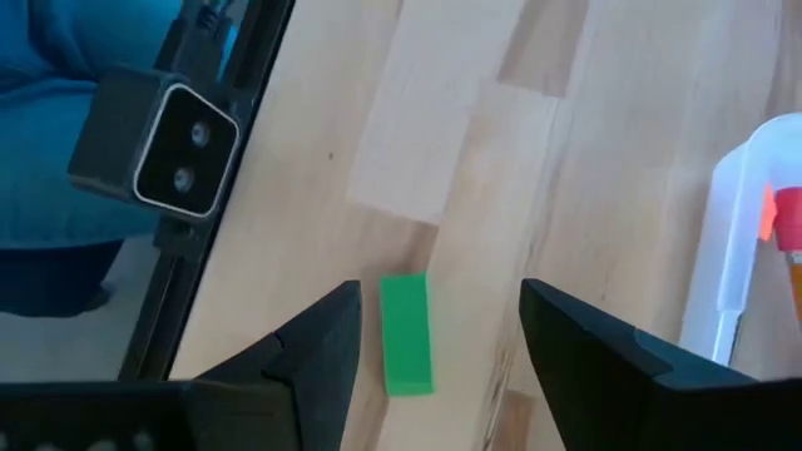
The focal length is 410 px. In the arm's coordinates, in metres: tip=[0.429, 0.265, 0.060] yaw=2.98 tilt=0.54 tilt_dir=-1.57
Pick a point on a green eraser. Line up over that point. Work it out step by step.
Green eraser: at (405, 292)
Where the gripper would land: (448, 297)
Gap right in the image ≈ -0.018 m
Gap up in the image ≈ 0.002 m
Image right, in the arm's axes = (cos(yaw), sin(yaw)) = (cos(2.98), sin(2.98)) = (-0.987, 0.161)
Image up, in the arm's axes = (-sin(yaw), cos(yaw)) = (-0.161, -0.987)
Move = gap right · image right + gap up · image up = -0.018 · (-0.987, 0.161) + 0.002 · (-0.161, -0.987) = (0.017, -0.005) m
Target = tip + move = (0.429, 0.265) + (0.017, -0.005) = (0.446, 0.260) m
Distance to move = √(0.017² + (-0.005)²) = 0.018 m
Lined up before moving (within 0.02 m)? 0.018 < 0.02, so yes
